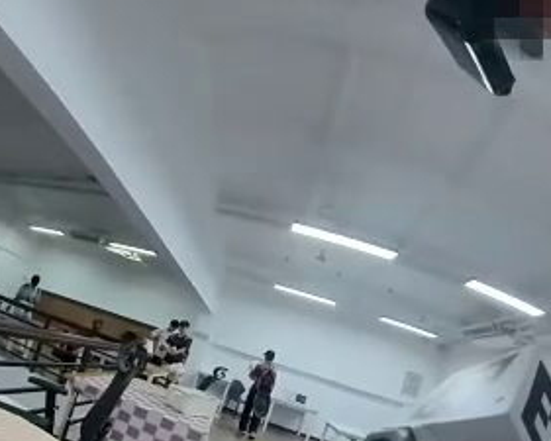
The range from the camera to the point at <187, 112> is 3.29 metres.
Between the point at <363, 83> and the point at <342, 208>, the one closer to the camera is the point at <363, 83>.
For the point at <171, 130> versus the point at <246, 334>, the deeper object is the point at <246, 334>.
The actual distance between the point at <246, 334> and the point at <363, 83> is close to 5.46 metres.
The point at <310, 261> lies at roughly 6.62 metres from the camera.
